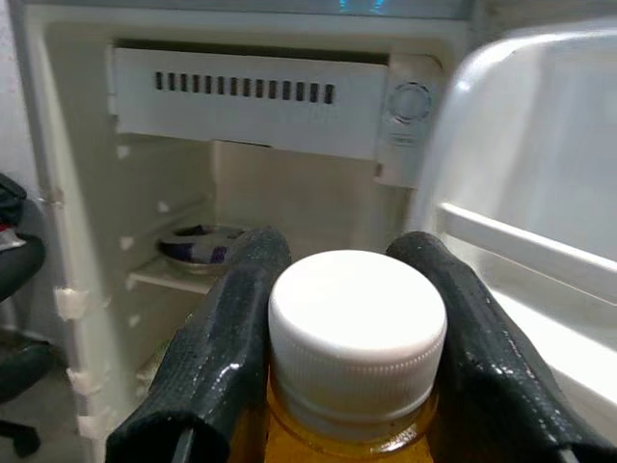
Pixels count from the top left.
Measured from the camera, the closer of the surface at [548, 76] and the white cap at [358, 328] is the white cap at [358, 328].
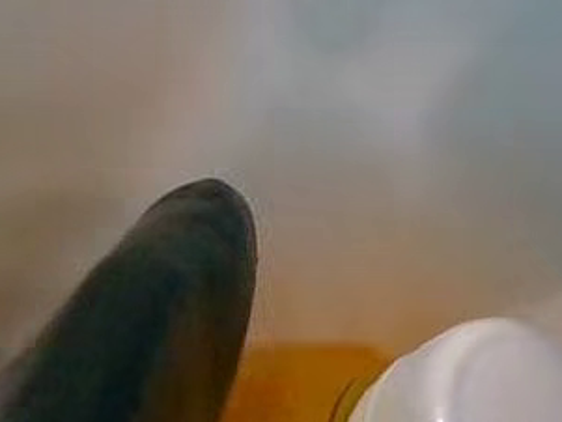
Measured from the camera, the closer of the surface at [131, 310] and the surface at [469, 144] is the surface at [131, 310].
